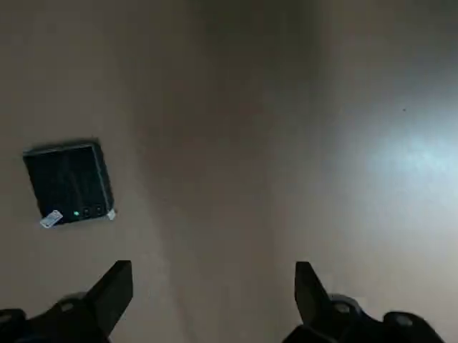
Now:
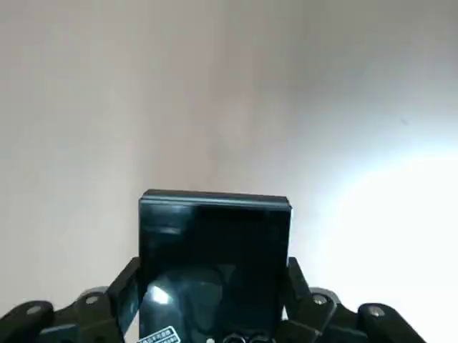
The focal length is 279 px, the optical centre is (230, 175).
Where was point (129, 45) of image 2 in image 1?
[213, 140]
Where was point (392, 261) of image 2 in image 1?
[438, 225]
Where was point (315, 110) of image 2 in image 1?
[353, 138]
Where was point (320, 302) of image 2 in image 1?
on the gripper
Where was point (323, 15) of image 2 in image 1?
[340, 70]
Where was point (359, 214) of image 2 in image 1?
[404, 200]
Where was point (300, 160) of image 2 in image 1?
[352, 176]
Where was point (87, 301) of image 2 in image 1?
on the gripper
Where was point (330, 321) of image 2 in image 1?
on the gripper
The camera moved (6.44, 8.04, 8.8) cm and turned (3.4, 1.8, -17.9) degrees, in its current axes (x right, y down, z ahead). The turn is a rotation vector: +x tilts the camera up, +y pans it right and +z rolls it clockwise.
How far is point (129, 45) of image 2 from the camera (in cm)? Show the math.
In image 1: (213, 140)
Lens distortion: small
Corrected for the turn = (213, 140) rotated by (-3.4, -1.8, 17.9) degrees = (213, 152)
Shift in y = 152 - 45 = 107 px
Pixels from centre = 152 - 175 = -23 px
Depth = (focal length * move down - pixels from centre * move ahead) / shift = (279 * 8.04 - (-23) * 8.8) / 107 = (2243.16 - (-202.4)) / 107 = 2445.56 / 107 = 22.9 cm
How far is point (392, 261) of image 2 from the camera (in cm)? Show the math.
In image 1: (438, 225)
Lens distortion: small
Corrected for the turn = (438, 225) rotated by (-3.4, -1.8, 17.9) degrees = (401, 301)
Shift in y = 301 - 261 = 40 px
Pixels from centre = 301 - 175 = 126 px
Depth = (focal length * move down - pixels from centre * move ahead) / shift = (279 * 8.04 - 126 * 8.8) / 40 = (2243.16 - 1108.8) / 40 = 1134.36 / 40 = 28.4 cm
